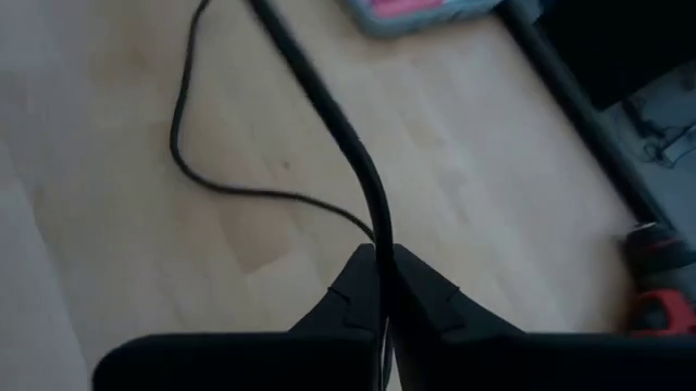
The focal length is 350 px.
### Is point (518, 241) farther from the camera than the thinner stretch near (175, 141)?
yes

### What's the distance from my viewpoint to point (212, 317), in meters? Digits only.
0.204

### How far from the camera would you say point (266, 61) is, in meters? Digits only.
0.284

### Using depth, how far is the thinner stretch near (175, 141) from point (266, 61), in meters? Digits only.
0.101

